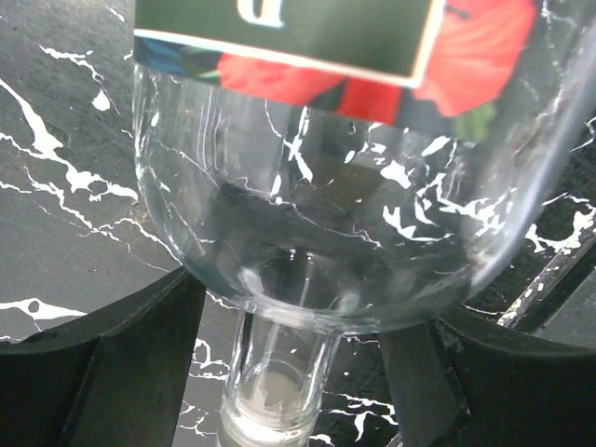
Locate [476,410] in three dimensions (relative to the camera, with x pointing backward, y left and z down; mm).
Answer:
(-66, -34, 33)

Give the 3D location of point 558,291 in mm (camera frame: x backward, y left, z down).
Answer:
(-177, -131, 32)

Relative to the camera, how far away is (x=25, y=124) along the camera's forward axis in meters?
0.13

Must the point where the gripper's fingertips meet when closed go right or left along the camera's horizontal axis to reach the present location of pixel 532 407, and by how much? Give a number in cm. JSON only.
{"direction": "right", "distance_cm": 3.9}

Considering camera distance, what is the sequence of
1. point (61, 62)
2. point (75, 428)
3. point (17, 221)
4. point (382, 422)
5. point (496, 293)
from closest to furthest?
1. point (75, 428)
2. point (61, 62)
3. point (17, 221)
4. point (496, 293)
5. point (382, 422)

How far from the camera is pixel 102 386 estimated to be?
6.8 centimetres

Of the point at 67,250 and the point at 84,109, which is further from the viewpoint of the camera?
the point at 67,250

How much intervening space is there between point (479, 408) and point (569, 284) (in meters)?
0.15

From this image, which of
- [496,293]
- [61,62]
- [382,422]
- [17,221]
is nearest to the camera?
[61,62]

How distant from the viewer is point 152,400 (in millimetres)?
92

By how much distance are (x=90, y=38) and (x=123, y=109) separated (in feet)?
0.08

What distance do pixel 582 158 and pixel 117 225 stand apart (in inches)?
7.40

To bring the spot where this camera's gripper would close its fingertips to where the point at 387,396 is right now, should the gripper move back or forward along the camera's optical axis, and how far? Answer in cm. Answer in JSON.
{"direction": "forward", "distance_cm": 4.5}

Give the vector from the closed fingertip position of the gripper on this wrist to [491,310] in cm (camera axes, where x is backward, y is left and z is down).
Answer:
(-2.4, -9.8, 2.2)

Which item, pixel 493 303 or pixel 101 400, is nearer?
pixel 101 400

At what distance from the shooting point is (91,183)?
0.14 m

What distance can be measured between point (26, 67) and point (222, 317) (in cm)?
12.0

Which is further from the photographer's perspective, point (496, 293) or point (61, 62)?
point (496, 293)

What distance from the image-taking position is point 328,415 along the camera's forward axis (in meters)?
0.20

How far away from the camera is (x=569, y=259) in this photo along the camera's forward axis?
0.17 m

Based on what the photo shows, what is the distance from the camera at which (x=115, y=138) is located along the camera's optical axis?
0.431ft

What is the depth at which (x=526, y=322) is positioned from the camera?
0.602 feet

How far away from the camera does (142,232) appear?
0.15m

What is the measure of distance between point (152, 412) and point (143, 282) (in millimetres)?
74

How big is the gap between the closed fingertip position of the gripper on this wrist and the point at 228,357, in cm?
6.0

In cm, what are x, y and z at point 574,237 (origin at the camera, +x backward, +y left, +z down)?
(-16.0, -12.5, 0.5)

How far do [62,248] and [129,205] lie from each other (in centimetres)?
3.6
